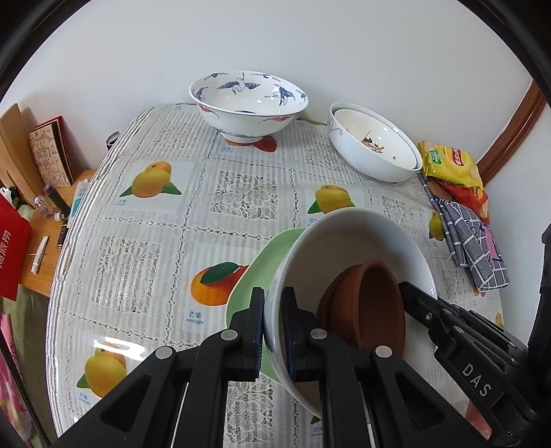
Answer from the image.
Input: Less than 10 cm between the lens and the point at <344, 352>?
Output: Yes
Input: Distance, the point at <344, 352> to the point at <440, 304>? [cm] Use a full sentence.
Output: From the point at <344, 352> to the point at <440, 304> it is 8.8 cm.
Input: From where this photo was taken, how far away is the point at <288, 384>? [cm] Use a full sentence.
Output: In this image, the depth of the point at <288, 384> is roughly 6.9 cm.
